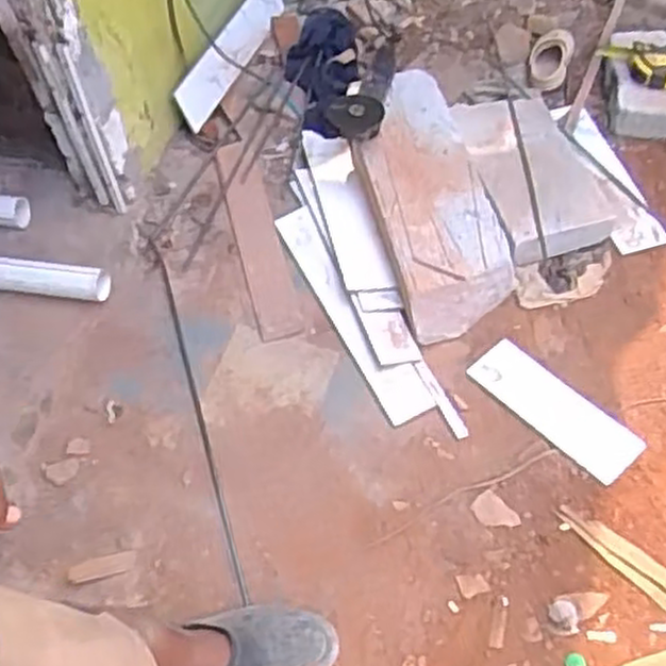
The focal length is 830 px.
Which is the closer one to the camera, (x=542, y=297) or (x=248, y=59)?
(x=542, y=297)

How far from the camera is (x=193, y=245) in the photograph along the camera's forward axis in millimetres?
1579

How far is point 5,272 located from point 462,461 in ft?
2.896

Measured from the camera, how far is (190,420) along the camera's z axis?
1383 millimetres

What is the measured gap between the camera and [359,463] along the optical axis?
4.362ft

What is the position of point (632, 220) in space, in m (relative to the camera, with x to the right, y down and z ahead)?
(0.560, -0.210, 1.543)

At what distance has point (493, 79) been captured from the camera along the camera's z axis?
1.783 m

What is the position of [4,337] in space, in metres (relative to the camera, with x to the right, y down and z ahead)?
(-0.584, 0.008, 1.473)

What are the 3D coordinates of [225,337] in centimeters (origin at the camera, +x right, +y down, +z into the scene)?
(-19.0, 0.8, 145.4)

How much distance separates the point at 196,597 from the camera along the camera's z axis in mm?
1218

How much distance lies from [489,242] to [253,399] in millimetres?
488

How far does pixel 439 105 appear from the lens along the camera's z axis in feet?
5.412

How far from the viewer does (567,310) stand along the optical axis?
1.459 meters

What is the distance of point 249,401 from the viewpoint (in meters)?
1.394

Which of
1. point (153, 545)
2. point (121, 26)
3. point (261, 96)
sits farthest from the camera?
point (261, 96)

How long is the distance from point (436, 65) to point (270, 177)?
47.1 cm

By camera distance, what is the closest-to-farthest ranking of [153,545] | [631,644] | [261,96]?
[631,644] → [153,545] → [261,96]

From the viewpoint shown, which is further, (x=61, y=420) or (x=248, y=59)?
(x=248, y=59)

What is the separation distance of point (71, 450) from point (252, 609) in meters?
0.415

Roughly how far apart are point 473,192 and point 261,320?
0.455 metres

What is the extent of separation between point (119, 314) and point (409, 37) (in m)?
0.925

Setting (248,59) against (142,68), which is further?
(248,59)

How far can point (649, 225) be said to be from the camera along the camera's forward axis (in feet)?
5.062
